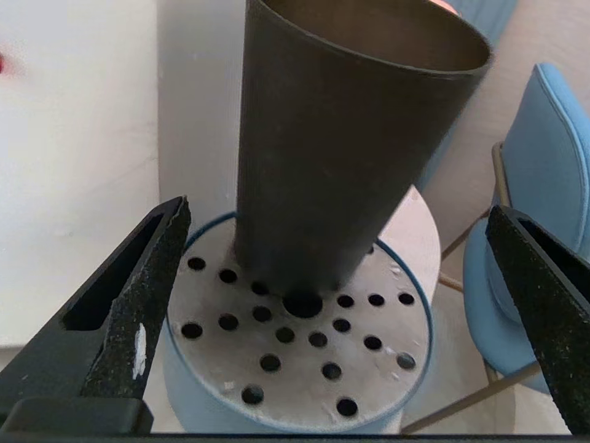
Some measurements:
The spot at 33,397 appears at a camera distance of 63 mm.
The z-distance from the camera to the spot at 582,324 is 79 mm.
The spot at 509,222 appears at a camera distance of 111 mm.
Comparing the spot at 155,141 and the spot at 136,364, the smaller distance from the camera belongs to the spot at 136,364.
